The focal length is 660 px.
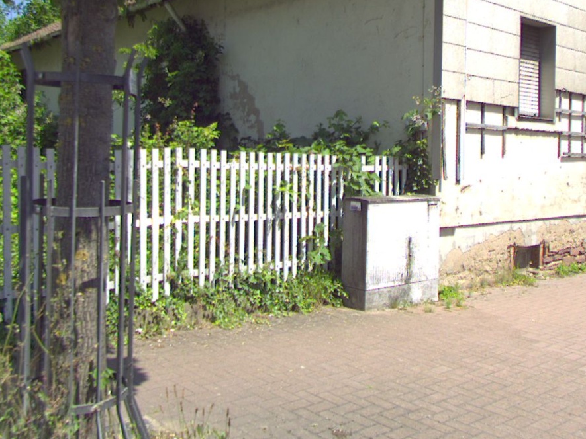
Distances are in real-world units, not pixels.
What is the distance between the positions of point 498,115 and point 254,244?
338 centimetres

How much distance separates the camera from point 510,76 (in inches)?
313

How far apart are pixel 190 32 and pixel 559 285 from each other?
6325mm

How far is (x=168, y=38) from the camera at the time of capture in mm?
9766

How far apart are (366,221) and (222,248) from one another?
1.41 m

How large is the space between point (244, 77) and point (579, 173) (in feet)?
16.1

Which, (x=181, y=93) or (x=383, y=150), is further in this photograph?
(x=181, y=93)

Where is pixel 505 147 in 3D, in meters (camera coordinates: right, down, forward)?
(2.56, -0.84, 8.02)

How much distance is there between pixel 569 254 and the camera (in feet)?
30.9

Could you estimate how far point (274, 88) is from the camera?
9049mm

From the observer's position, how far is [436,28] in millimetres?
7009

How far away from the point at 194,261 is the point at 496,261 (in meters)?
4.14

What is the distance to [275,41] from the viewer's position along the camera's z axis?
8932 millimetres

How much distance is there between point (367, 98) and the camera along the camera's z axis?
307 inches

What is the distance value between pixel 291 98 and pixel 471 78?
2453mm

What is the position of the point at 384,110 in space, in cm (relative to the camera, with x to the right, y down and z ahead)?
(106, -123, 765)

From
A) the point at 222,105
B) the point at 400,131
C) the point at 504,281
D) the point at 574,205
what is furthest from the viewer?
the point at 222,105

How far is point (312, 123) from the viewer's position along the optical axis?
8540 mm

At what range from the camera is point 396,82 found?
746 cm

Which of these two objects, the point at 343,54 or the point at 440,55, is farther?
the point at 343,54

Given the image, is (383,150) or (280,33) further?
(280,33)

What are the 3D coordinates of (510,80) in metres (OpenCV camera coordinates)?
(2.62, -1.62, 7.97)

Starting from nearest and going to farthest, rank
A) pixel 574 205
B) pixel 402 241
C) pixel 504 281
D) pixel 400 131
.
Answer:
pixel 402 241 → pixel 400 131 → pixel 504 281 → pixel 574 205
